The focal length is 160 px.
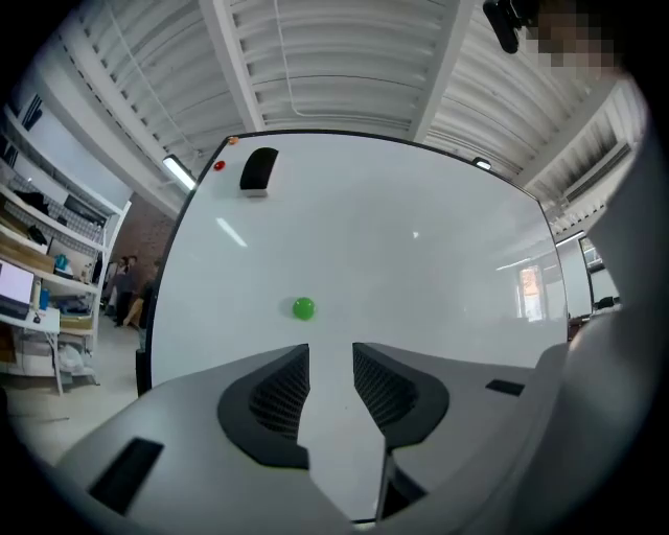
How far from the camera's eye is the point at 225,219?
0.248 meters

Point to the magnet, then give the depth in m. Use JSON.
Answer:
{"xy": [304, 308], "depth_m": 0.204}

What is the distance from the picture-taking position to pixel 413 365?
6.7cm

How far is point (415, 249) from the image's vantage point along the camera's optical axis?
0.242 meters

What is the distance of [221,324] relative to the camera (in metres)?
0.197

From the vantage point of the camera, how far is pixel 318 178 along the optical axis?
0.921ft

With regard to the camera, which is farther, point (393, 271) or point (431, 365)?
point (393, 271)

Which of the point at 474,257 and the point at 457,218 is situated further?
the point at 457,218

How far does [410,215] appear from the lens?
261 mm

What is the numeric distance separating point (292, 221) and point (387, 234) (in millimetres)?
157

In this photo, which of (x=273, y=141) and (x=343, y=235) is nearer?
(x=343, y=235)

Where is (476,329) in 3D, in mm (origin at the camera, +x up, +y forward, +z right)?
(-107, 202, 239)

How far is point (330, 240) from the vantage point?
0.791ft

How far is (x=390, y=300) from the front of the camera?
0.708 feet

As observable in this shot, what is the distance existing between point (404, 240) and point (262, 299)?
0.775ft

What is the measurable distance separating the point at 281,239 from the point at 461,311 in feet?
1.028

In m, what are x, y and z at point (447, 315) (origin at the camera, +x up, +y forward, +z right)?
(-0.076, 0.210, 0.178)

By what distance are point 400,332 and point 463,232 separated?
23.4 cm
